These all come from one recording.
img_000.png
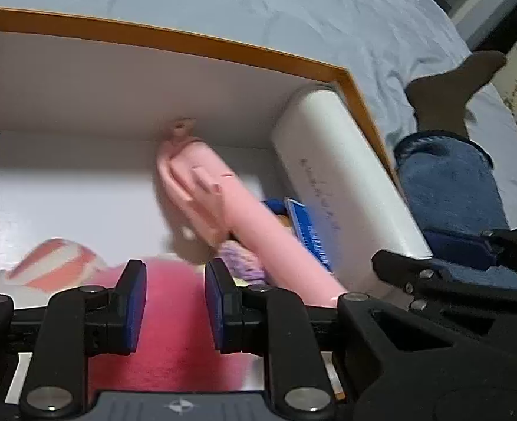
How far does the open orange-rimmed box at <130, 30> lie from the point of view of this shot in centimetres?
19.8
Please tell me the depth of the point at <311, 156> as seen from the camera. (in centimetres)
26.9
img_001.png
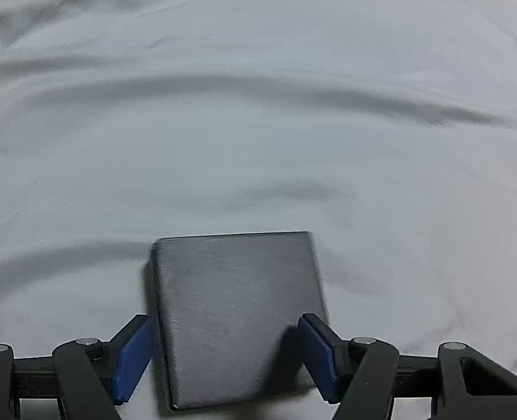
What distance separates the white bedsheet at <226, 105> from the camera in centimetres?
20.8
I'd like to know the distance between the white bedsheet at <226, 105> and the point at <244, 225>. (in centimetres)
6.4
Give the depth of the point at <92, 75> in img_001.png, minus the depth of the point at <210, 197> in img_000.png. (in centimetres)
-4.4
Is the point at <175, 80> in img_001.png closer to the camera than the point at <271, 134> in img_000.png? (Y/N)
Y
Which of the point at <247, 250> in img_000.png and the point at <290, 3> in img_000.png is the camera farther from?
point at <290, 3> in img_000.png
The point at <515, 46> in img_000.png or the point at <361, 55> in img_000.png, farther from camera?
point at <515, 46> in img_000.png
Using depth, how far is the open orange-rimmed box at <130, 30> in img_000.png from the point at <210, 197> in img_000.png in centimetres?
9.8
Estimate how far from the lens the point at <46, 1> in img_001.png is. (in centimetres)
19.7
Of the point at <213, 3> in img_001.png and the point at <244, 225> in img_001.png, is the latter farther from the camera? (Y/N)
N
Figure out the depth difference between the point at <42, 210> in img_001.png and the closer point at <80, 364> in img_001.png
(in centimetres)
8.8
